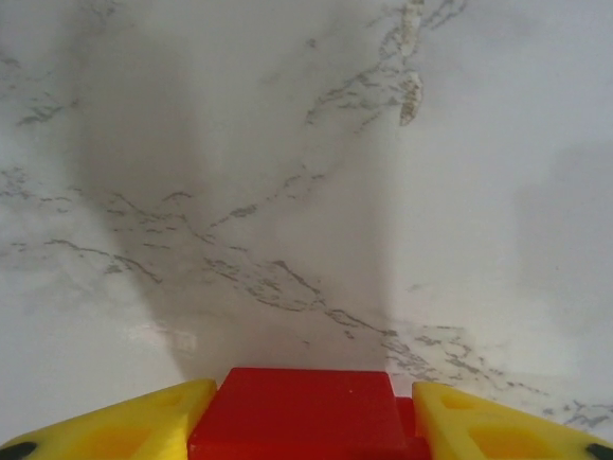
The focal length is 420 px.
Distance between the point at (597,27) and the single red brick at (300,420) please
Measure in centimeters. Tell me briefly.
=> Straight line: 10.1 centimeters.
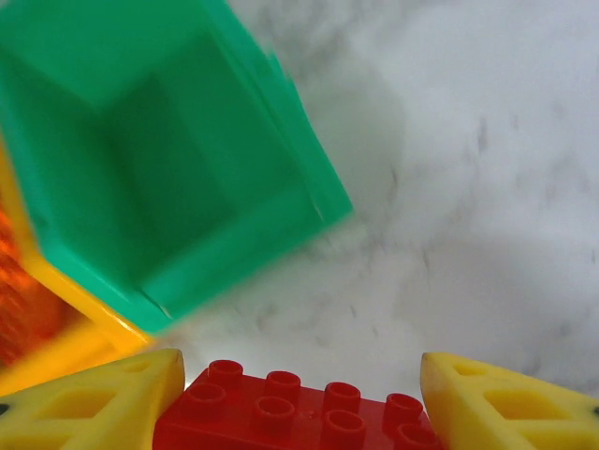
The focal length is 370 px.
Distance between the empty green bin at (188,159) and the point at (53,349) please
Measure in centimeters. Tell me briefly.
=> Straight line: 12.6 centimeters.
